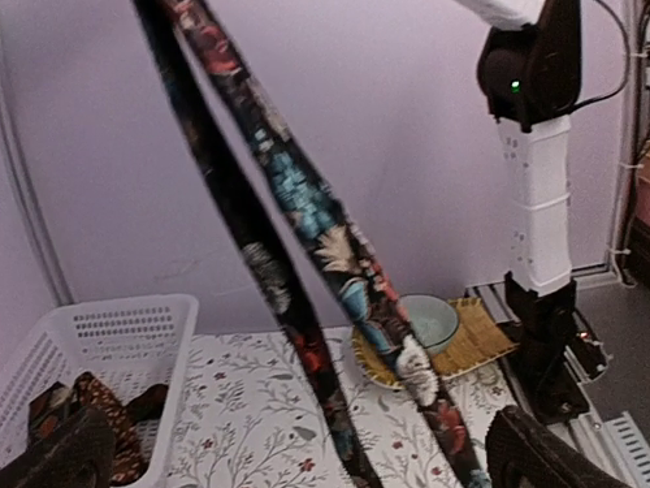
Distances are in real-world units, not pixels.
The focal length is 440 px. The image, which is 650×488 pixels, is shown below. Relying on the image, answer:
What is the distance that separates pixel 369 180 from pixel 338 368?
27.7 centimetres

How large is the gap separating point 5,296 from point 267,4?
24.00 inches

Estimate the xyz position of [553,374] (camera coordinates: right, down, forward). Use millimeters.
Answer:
(292, 169, 504)

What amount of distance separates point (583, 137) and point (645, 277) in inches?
10.89

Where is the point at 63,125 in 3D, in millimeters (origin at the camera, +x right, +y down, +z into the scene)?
(-420, -185, 608)

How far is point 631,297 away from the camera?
625 millimetres

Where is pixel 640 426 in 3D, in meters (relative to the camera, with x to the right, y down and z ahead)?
(0.374, 0.221, 0.408)

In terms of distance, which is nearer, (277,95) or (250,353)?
(277,95)

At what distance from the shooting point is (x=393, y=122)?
2.026 feet

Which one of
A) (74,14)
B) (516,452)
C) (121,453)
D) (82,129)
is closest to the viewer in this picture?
(516,452)

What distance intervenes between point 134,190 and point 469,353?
0.558 m

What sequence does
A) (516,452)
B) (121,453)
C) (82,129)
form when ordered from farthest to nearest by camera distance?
(82,129), (121,453), (516,452)

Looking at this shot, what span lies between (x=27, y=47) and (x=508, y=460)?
77.9 centimetres

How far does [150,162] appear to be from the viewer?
2.097ft

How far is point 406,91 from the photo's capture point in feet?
1.962

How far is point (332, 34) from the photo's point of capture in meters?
0.562

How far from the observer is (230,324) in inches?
30.34

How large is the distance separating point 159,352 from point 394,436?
1.193 ft

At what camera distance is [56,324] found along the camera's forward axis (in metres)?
0.593

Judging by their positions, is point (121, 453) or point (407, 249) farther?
point (407, 249)

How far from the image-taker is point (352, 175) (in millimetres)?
651

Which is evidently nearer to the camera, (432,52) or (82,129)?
(432,52)

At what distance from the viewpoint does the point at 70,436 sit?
0.249 feet
